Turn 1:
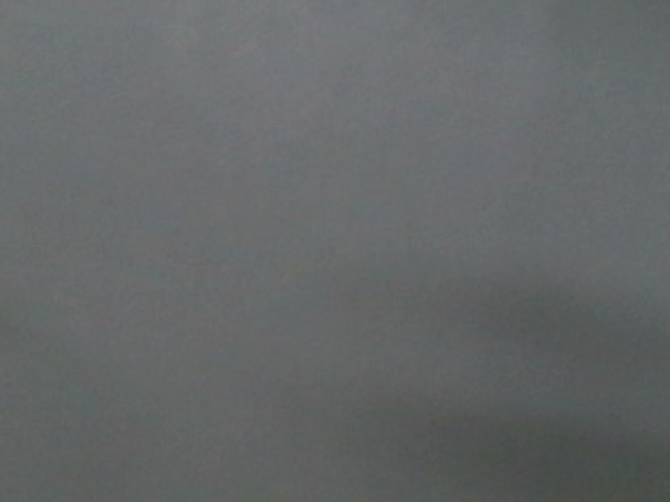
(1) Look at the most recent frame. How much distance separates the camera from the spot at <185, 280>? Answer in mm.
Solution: 535
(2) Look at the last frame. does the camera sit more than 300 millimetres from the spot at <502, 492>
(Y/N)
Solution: Y.
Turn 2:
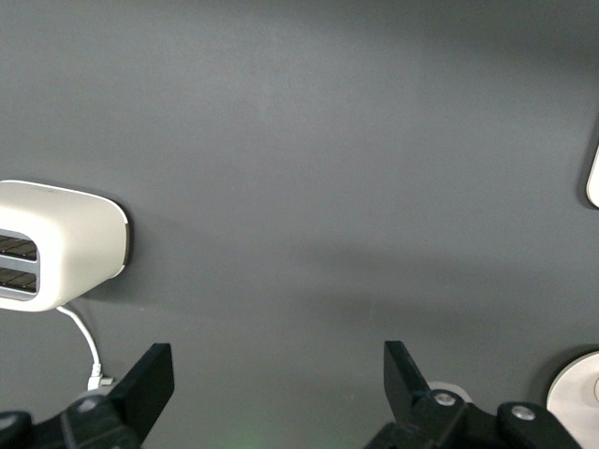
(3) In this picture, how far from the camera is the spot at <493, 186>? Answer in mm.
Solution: 535
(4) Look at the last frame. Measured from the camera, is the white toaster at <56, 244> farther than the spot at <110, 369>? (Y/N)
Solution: N.
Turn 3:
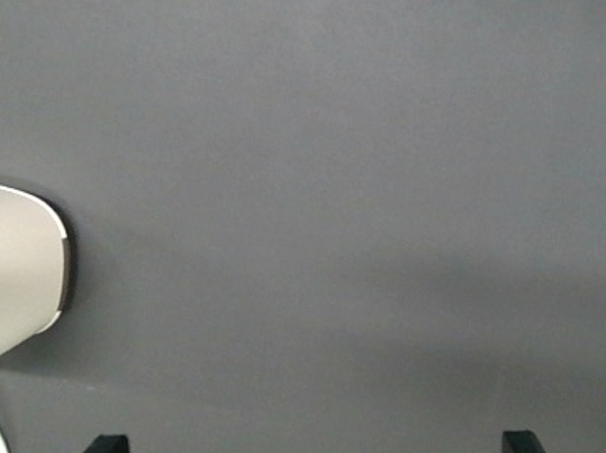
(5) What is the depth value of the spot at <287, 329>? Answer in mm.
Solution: 582
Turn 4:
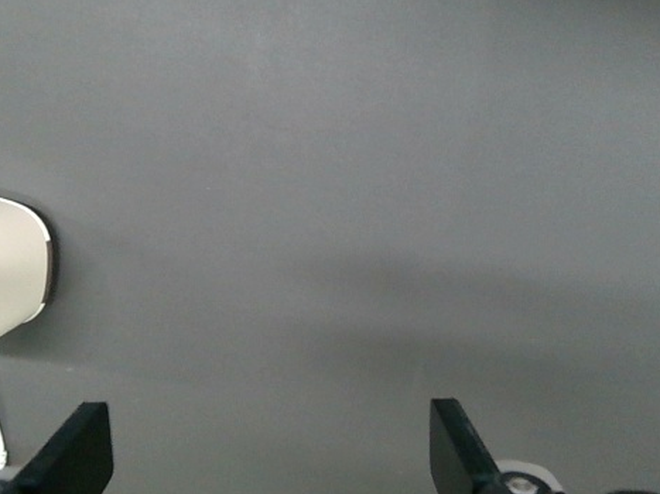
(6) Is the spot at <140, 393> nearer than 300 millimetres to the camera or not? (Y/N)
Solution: N.
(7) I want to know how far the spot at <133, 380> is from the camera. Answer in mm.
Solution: 606
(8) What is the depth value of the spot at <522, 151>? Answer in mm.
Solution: 536
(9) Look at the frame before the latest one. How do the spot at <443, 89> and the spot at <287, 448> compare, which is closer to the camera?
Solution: spot at <443, 89>
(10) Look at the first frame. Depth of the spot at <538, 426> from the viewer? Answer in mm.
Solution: 525
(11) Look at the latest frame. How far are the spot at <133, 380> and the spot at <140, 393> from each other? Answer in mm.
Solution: 17
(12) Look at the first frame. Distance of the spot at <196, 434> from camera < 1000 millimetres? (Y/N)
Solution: Y.
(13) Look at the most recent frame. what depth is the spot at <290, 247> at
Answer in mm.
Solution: 565
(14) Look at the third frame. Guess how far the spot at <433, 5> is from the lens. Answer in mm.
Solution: 504
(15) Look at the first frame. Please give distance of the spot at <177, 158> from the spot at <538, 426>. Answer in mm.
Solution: 286
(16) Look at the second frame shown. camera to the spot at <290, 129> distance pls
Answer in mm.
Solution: 535
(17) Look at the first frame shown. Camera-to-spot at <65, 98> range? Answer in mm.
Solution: 520
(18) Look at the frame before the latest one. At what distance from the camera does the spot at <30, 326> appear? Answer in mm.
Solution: 556
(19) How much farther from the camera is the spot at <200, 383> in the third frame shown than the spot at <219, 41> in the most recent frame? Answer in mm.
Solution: 89
